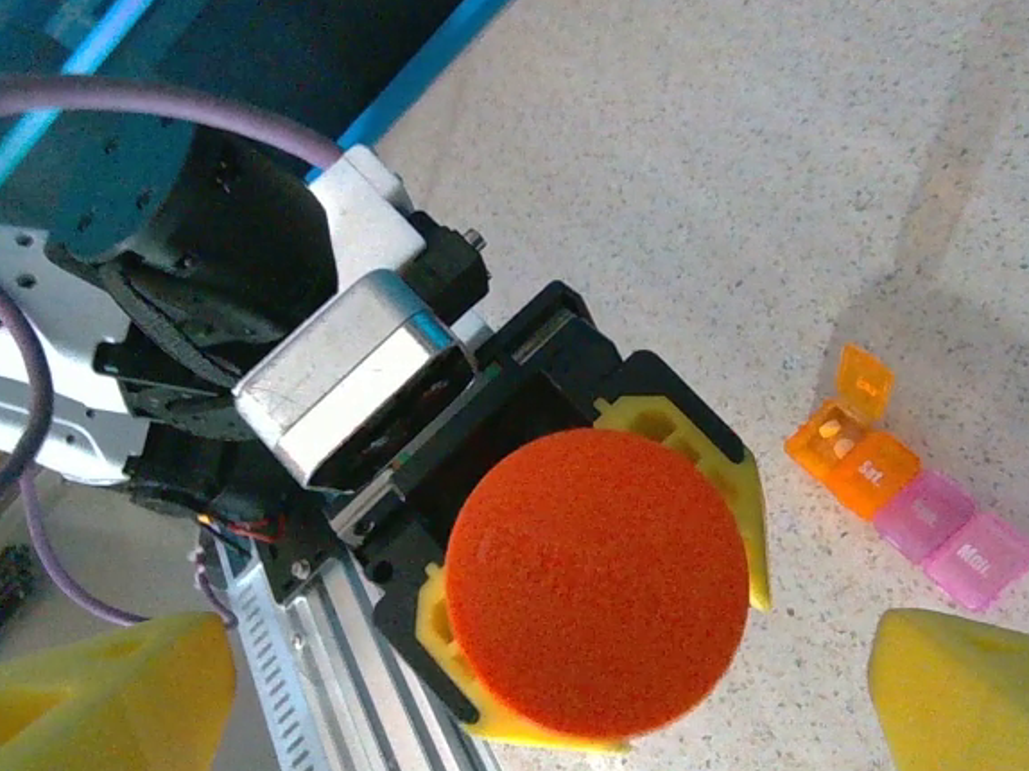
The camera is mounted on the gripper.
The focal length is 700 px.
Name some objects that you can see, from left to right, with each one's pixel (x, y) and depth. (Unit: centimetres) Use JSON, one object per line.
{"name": "orange pill box", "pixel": [841, 445], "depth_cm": 36.4}
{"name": "pink pill box", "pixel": [933, 506], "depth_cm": 32.0}

